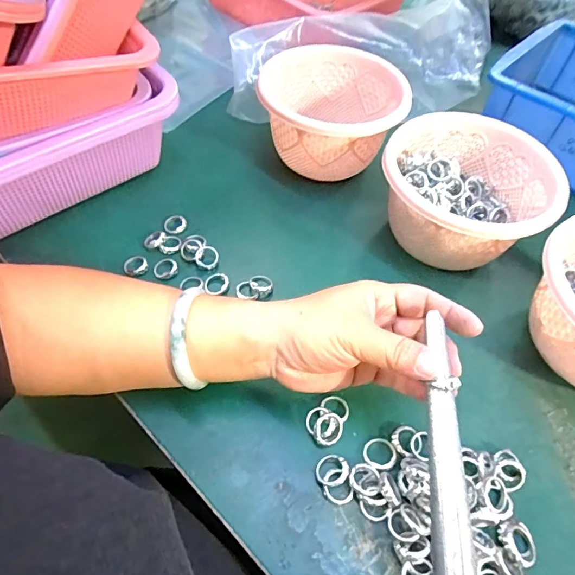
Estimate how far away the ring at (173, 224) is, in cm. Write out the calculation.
Endpoints: (163, 224), (187, 224)
Physical size ≈ 2.3 cm
Apparent size = 187 - 163 = 24 px
Focal length ≈ 430 px
Distance = focal length * physical size / apparent size = 430 * 2.3 / 24 = 41.2 cm
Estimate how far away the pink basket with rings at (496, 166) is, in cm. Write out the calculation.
Endpoints: (388, 191), (569, 191)
Physical size ≈ 16.8 cm
Apparent size = 569 - 388 = 181 px
Distance = focal length * physical size / apparent size = 430 * 16.8 / 181 = 39.9 cm
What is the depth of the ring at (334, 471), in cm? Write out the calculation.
Endpoints: (315, 471), (349, 471)
Physical size ≈ 2.3 cm
Apparent size = 349 - 315 = 34 px
Distance = focal length * physical size / apparent size = 430 * 2.3 / 34 = 29.1 cm
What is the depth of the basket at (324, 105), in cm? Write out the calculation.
Endpoints: (256, 93), (412, 93)
Physical size ≈ 16.7 cm
Apparent size = 412 - 256 = 156 px
Distance = focal length * physical size / apparent size = 430 * 16.7 / 156 = 46.0 cm
